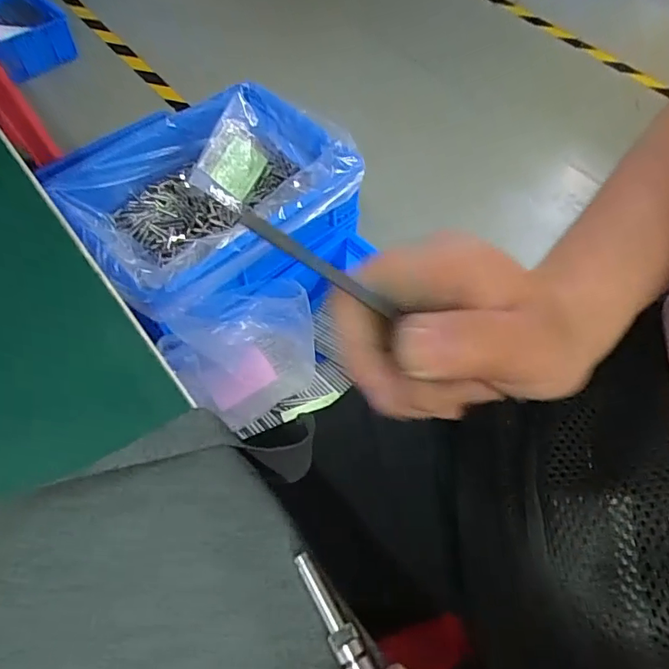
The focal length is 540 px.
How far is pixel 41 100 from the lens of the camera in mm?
1314

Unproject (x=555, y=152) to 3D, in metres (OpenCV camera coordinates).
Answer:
(0.695, -0.574, 1.706)

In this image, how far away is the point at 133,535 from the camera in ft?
0.480

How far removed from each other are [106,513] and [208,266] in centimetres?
60.7

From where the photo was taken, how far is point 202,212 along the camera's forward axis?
86.4 centimetres

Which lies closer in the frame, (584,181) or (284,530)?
(284,530)

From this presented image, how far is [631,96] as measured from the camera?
1.586 meters

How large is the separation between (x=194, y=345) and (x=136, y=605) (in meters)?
0.603

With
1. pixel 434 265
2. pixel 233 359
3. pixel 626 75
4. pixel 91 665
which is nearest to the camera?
pixel 91 665

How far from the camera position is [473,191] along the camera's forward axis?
1.957 meters

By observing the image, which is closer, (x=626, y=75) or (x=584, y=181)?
(x=626, y=75)

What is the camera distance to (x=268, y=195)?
0.885 metres

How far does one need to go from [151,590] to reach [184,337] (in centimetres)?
59.5

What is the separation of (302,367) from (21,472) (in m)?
0.389

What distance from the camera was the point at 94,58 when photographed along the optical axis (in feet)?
4.281

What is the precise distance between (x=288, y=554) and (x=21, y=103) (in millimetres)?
1178

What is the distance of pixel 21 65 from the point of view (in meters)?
1.258

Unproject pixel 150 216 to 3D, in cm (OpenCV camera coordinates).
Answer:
(-29.4, -18.8, 86.5)

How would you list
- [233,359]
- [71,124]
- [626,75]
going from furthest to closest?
[626,75]
[71,124]
[233,359]

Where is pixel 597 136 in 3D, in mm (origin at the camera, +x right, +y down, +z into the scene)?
(816, -616, 1681)

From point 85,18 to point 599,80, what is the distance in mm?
1403

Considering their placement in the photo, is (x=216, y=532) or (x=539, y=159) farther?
(x=539, y=159)

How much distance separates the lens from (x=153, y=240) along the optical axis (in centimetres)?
84.7
